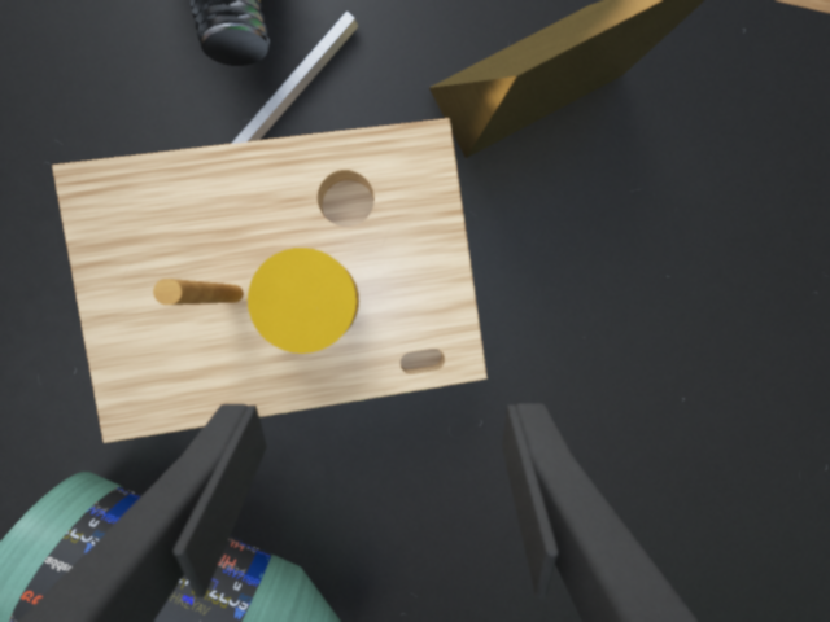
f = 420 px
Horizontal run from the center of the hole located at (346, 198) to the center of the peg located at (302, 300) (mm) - 41 millimetres
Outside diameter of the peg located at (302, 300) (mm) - 35 millimetres
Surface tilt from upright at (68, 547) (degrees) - 49°
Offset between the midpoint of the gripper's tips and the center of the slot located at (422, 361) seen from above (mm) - 18 millimetres
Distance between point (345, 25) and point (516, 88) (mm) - 95 millimetres
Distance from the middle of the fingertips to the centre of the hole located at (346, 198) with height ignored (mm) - 73 millimetres
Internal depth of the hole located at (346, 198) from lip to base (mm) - 15 millimetres
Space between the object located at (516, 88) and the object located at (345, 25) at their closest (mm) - 40 millimetres
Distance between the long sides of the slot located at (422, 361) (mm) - 9 millimetres
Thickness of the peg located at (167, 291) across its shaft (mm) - 7 millimetres
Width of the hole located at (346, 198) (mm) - 22 millimetres
